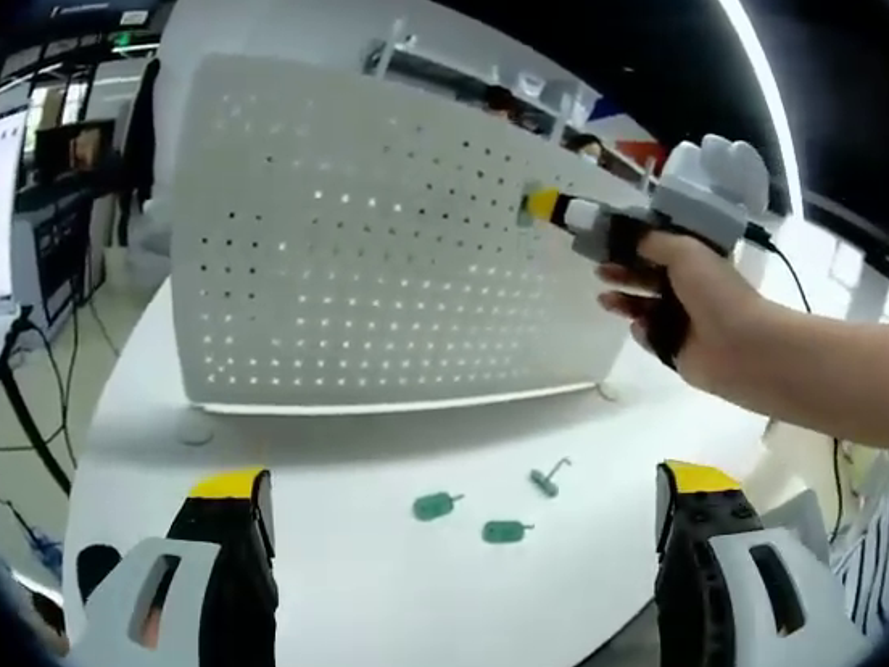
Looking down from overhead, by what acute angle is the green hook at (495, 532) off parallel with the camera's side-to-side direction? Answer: 1 deg
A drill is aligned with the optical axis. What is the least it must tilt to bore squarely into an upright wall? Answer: 26 deg
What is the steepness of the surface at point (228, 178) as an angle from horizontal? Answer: 90 deg
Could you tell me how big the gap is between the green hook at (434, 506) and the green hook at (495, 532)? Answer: 0.038 m
